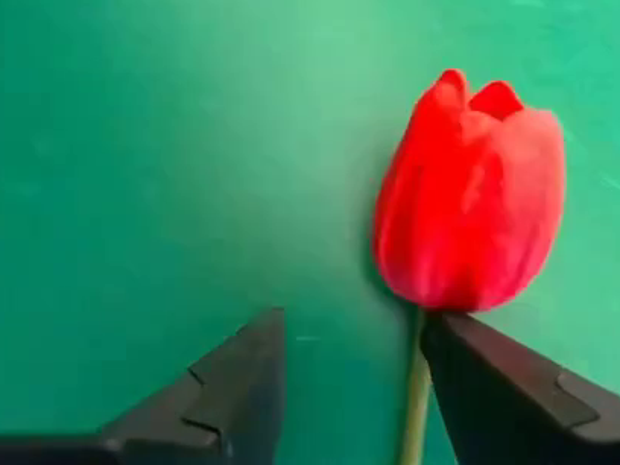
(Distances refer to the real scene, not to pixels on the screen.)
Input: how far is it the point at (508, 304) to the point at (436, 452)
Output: Close to 0.038 meters.
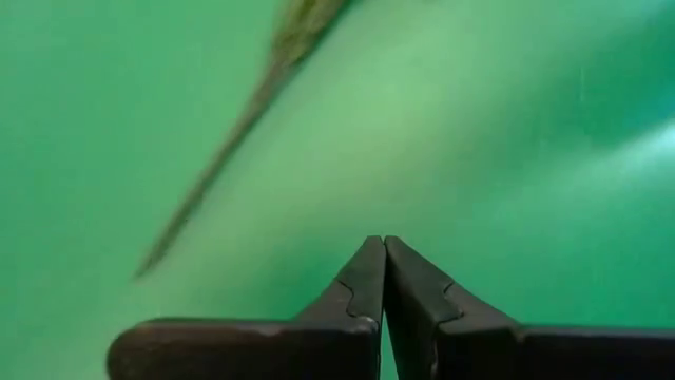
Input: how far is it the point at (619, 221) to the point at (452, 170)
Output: Close to 0.106 meters.
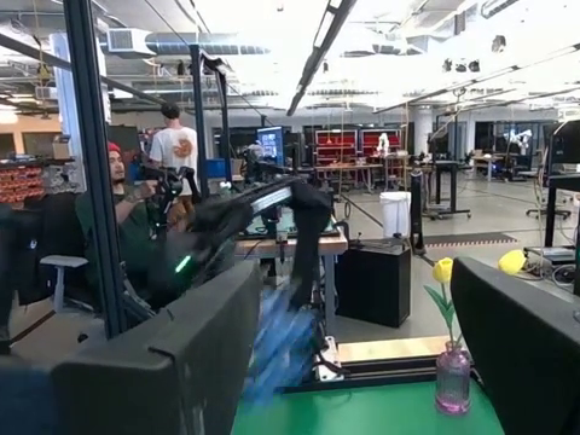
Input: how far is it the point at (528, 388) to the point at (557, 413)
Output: Close to 0.008 meters.
